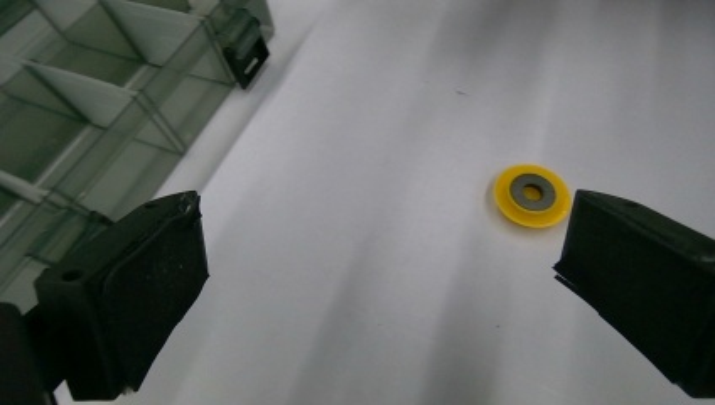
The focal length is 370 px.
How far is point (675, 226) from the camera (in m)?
0.07
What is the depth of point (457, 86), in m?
0.19
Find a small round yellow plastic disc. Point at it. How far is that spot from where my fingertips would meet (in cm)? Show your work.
Where the fingertips would meet: pixel (390, 208), depth ~ 11.2 cm
Small round yellow plastic disc: pixel (532, 198), depth ~ 14.8 cm
Forward = object depth - fingertip depth = 14.8 - 11.2 = 3.6 cm
Right of the fingertips ~ 6.1 cm
Down from the fingertips ~ -0.4 cm
Total distance = sqrt(forward**2 + right**2 + down**2) = sqrt(3.6**2 + 6.1**2 + (-0.4)**2) = 7.1 cm
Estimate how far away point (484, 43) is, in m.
0.20
